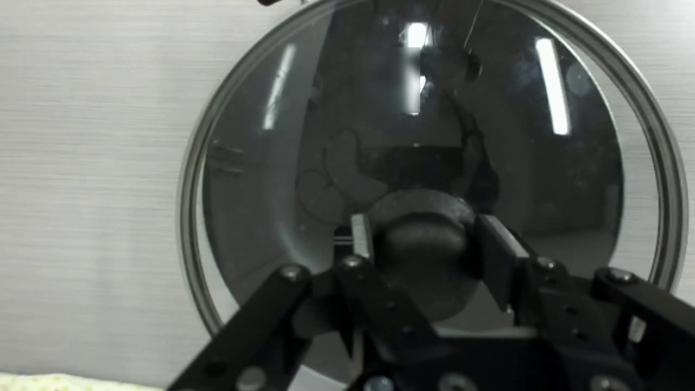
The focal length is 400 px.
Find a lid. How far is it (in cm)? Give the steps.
Location: (464, 99)
Edge pixels: (183, 174), (668, 128)
Span in the image = sqrt((668 - 183)**2 + (174 - 128)**2) = 487 px
Actual span ~ 24.7 cm
Distance = focal length * actual span / span in the image = 400 * 24.7 / 487 = 20.3 cm
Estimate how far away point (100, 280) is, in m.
0.378
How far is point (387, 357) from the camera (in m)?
0.085
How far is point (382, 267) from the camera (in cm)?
15.8
